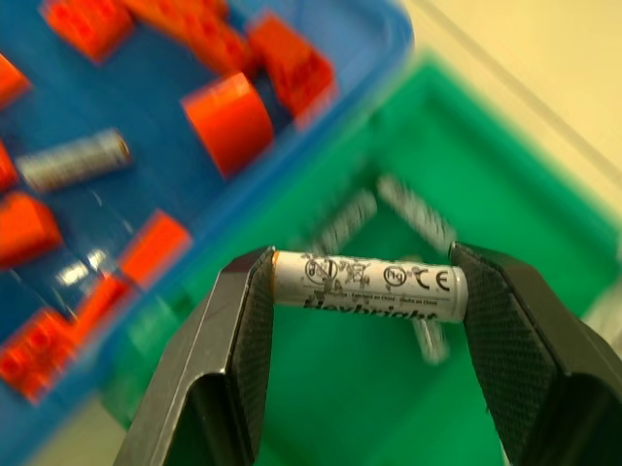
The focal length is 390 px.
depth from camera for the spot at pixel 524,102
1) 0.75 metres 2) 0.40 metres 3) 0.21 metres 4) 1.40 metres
3

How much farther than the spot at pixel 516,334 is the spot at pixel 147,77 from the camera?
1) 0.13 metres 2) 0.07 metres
1

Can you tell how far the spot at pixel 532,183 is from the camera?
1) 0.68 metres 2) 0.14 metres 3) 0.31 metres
2

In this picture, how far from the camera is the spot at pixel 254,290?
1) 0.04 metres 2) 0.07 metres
2

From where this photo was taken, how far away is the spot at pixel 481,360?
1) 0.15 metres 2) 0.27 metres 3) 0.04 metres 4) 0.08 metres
4

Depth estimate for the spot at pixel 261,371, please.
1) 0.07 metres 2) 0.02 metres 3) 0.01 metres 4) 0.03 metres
1

